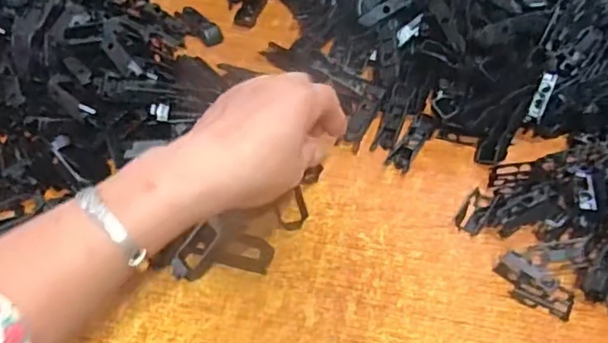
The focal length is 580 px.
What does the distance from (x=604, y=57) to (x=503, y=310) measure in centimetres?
24.5

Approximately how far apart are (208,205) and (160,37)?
0.993ft

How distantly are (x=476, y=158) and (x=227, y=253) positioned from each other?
0.220 m

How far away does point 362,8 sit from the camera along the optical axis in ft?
1.762

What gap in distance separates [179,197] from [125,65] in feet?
0.645

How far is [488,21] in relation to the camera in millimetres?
510

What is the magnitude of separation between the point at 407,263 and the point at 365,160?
0.099 meters

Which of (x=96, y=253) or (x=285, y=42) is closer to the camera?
(x=96, y=253)

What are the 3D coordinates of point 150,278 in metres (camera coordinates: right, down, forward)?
(-0.106, 0.074, 0.396)

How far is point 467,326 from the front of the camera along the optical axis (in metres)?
0.378

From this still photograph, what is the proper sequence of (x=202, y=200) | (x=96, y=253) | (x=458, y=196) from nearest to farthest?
(x=96, y=253) → (x=202, y=200) → (x=458, y=196)

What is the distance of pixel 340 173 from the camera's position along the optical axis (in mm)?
460

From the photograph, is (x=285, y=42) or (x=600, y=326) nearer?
(x=600, y=326)

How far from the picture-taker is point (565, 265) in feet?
1.328

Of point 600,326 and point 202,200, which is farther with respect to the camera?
point 600,326

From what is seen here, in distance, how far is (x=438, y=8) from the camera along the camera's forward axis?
0.526 meters

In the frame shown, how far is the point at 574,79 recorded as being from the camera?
1.580ft

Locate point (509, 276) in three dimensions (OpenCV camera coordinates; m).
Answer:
(0.143, 0.073, 0.398)

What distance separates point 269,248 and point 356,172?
9.9 cm

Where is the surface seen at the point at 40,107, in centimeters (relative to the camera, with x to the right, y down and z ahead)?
(-20.8, -5.0, 45.4)

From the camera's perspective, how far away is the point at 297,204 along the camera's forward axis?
43.8 centimetres

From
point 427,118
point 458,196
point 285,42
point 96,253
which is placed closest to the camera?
point 96,253

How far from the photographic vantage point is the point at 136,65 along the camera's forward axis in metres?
0.457
